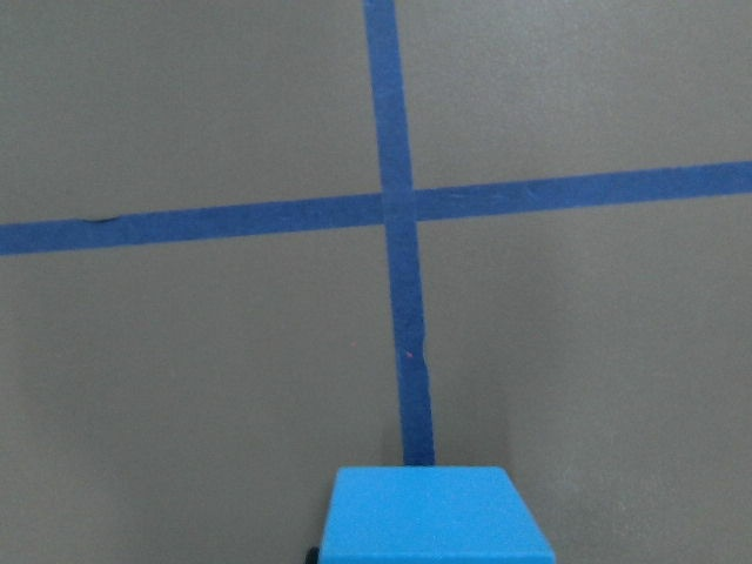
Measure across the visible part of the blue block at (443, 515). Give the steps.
Physical size ≈ 4.6 cm
Edge pixels: (328, 515), (530, 515)
Size in the image = 530 - 328 = 202 px
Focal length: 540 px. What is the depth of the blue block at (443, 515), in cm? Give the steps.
Distance from the camera = focal length × physical size / size in the image = 540 × 4.6 / 202 = 12.3 cm
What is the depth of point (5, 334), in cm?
17.7
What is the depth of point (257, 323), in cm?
17.4
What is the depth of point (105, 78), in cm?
17.6
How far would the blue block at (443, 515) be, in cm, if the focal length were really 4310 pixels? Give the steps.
Distance from the camera = focal length × physical size / size in the image = 4310 × 4.6 / 202 = 98.1 cm
